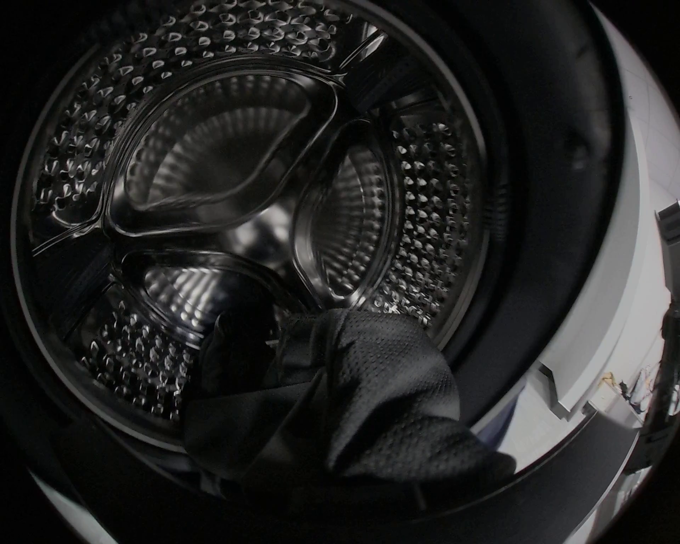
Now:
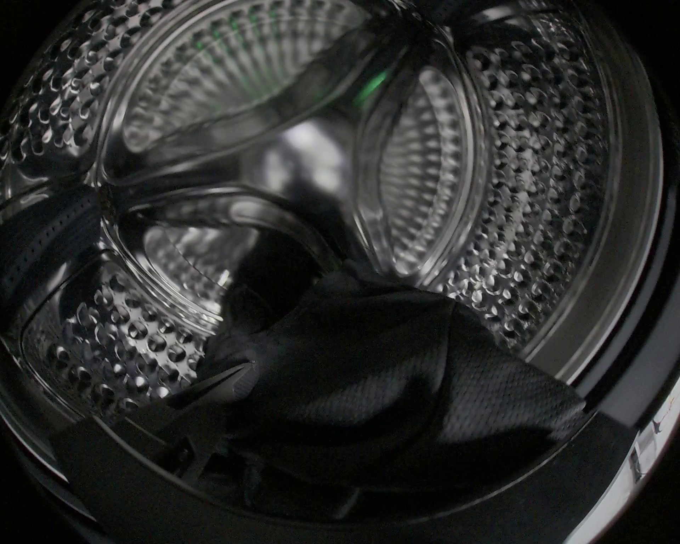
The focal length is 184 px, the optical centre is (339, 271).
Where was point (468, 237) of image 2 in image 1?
[388, 269]
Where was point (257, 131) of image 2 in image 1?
[228, 216]
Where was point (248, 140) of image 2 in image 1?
[222, 221]
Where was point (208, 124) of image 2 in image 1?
[193, 205]
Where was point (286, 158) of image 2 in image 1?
[248, 234]
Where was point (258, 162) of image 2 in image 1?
[229, 236]
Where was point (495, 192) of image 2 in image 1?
[407, 236]
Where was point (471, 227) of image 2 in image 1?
[390, 262]
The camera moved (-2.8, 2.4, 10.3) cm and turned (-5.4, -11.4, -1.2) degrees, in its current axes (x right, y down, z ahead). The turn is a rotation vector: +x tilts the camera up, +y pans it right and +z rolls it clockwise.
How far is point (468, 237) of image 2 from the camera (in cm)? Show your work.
In image 1: (388, 269)
Lens distortion: too large to triangulate
Depth ≈ 25.0 cm
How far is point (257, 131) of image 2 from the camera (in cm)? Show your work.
In image 1: (228, 216)
Lens distortion: too large to triangulate
Depth ≈ 12.6 cm
